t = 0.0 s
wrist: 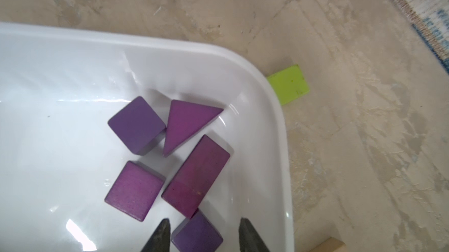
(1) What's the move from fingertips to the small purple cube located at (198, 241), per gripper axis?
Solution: Left: 0.3 in, down: 1.6 in, forward: 0.9 in
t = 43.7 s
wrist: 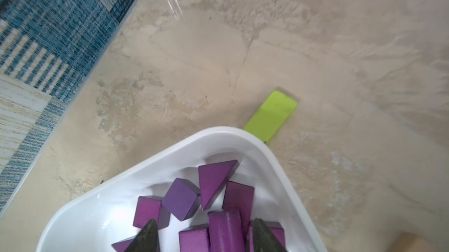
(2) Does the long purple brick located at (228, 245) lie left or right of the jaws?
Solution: Right
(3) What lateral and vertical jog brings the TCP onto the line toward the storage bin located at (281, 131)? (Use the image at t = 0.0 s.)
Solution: Right: 1.8 in, up: 1.7 in
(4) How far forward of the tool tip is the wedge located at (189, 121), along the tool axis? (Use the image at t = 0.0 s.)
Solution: Approximately 2.4 in
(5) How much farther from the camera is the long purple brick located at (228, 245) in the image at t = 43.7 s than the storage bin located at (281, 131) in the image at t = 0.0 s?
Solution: 1.9 in
